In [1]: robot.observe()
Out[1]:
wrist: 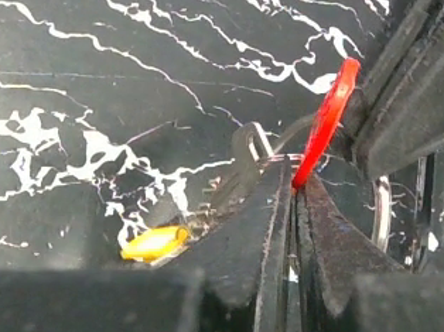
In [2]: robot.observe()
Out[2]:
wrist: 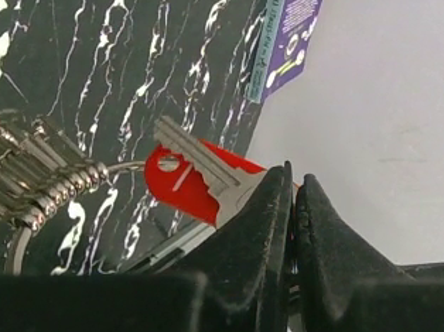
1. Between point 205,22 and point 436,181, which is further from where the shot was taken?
Point 436,181
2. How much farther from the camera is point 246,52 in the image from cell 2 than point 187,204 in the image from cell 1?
11.5 in
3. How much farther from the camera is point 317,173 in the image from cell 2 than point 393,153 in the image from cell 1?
25.4 in
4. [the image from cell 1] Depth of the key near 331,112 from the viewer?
4.2 in
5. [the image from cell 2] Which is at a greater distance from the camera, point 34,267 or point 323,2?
Point 323,2
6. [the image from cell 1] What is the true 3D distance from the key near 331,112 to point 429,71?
2.0 in
